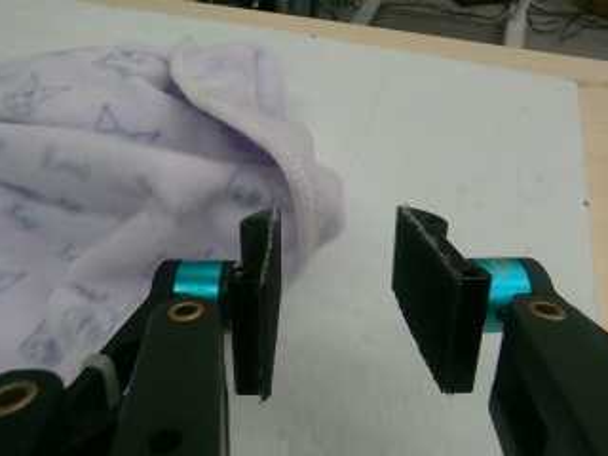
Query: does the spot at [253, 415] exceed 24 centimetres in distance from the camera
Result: Nope.
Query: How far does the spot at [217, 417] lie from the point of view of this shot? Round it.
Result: Approx. 5 centimetres.
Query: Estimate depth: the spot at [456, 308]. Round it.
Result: Approx. 7 centimetres.
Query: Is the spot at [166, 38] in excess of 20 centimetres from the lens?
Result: Yep.
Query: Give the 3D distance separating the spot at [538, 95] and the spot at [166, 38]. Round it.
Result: Approx. 29 centimetres.
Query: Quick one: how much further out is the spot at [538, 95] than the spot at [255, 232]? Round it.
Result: Approx. 19 centimetres.
